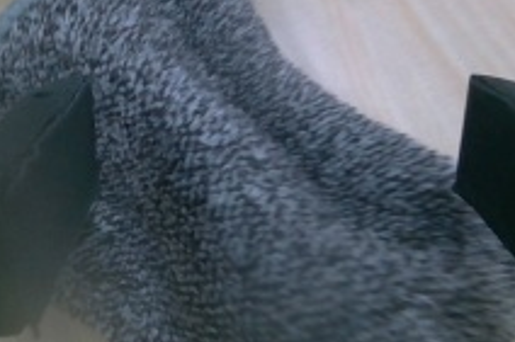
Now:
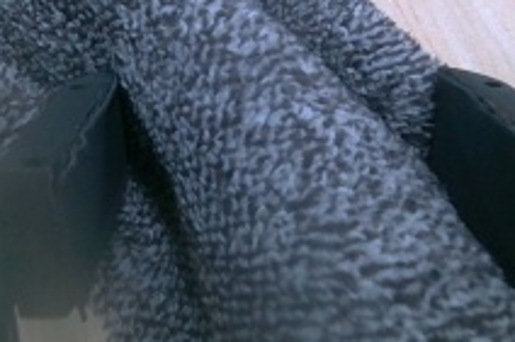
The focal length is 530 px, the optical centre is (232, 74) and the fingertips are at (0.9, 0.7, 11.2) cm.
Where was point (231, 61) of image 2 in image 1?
[202, 151]
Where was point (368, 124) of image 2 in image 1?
[304, 196]
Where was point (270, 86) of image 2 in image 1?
[229, 171]
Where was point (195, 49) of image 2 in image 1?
[176, 139]
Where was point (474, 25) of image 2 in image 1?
[414, 98]
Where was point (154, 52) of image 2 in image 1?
[145, 138]
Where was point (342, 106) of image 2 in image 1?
[284, 184]
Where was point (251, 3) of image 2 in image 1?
[220, 102]
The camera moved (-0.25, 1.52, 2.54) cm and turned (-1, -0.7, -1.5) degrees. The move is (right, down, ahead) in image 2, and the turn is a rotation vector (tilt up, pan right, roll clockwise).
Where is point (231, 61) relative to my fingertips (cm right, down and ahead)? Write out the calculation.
In image 1: (202, 151)
Lens distortion: small
Without the rotation = (202, 151) rotated by (1, 0.7, 1.5) degrees = (207, 141)
Disparity in y = 141 - 61 = 80 px
Pixels from centre = 141 - 74 = 67 px
Depth = (focal length * move down - pixels from centre * move ahead) / disparity = (530 * 1.52 - 67 * 2.54) / 80 = (805.6 - 170.18) / 80 = 635.42 / 80 = 7.9 cm
Right of the camera = (x - centre x) * depth / focal length = (231 - 232) * 7.9 / 530 = 0.0 cm
Down from the camera = (y - centre y) * depth / focal length = (61 - 74) * 7.9 / 530 = -0.2 cm
From the fingertips = (right, down, depth) - fingertips = (0.0, -0.2, 7.9) - (0.9, 0.7, 11.2) = (-0.9, -0.9, -3.3) cm
Between the fingers? no
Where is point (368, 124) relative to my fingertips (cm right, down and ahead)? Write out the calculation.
In image 1: (304, 196)
Lens distortion: small
Without the rotation = (304, 196) rotated by (1, 0.7, 1.5) degrees = (307, 188)
Disparity in y = 188 - 124 = 64 px
Pixels from centre = 188 - 74 = 114 px
Depth = (focal length * move down - pixels from centre * move ahead) / disparity = (530 * 1.52 - 114 * 2.54) / 64 = (805.6 - 289.56) / 64 = 516.04 / 64 = 8.1 cm
Right of the camera = (x - centre x) * depth / focal length = (368 - 232) * 8.1 / 530 = 2.1 cm
Down from the camera = (y - centre y) * depth / focal length = (124 - 74) * 8.1 / 530 = 0.8 cm
From the fingertips = (right, down, depth) - fingertips = (2.1, 0.8, 8.1) - (0.9, 0.7, 11.2) = (1.2, 0.1, -3.1) cm
Between the fingers? maybe
